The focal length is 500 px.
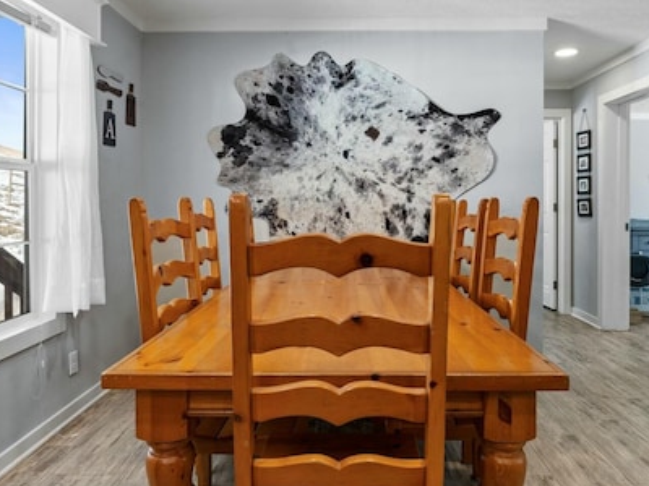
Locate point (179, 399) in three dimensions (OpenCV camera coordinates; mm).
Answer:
(-325, 349, 1160)

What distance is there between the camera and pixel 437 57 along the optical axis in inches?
135

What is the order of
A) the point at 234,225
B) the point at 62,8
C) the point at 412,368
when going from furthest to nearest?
the point at 62,8, the point at 412,368, the point at 234,225

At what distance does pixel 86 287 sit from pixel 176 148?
1.34 metres

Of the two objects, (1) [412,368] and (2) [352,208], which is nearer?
(1) [412,368]

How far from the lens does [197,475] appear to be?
2066 millimetres

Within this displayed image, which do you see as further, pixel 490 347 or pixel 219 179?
pixel 219 179

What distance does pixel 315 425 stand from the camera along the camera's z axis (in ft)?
7.81

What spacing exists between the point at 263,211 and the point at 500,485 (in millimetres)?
2572

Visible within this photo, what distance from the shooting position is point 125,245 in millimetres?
3212

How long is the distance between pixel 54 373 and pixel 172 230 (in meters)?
1.27

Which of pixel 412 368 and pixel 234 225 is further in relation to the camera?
pixel 412 368

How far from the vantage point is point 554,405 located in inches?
110

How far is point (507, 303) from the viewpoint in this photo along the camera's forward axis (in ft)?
5.54

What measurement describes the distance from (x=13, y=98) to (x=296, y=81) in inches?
68.2

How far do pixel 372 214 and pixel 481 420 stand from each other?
2.37m

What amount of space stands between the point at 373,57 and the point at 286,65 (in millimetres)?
613

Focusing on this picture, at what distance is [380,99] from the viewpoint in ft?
11.3

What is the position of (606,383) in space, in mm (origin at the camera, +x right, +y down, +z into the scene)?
(1765, 875, 3139)

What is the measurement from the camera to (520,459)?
3.84 ft

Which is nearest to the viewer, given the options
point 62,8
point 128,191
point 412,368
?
point 412,368

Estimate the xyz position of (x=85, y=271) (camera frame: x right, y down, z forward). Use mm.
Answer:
(-1175, 135, 2520)

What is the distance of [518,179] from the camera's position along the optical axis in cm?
346
